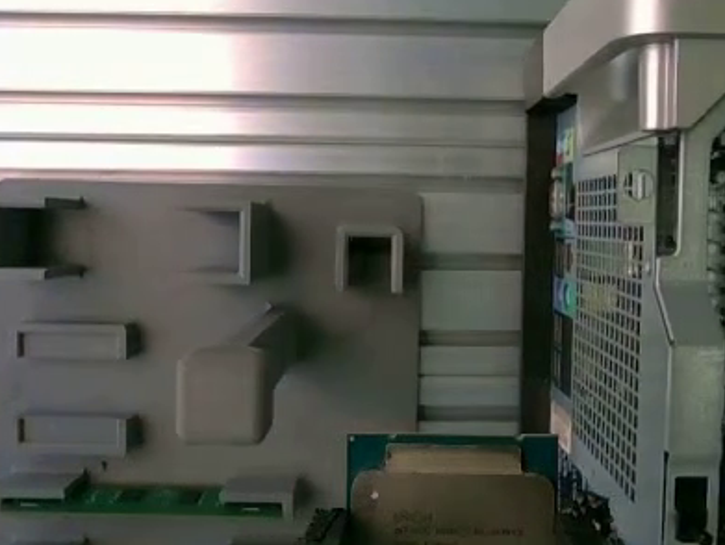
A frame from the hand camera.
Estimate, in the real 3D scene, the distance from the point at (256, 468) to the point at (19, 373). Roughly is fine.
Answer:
5 in
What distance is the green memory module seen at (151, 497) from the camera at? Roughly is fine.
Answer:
15 in
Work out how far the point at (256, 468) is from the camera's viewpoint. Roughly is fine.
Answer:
15 in
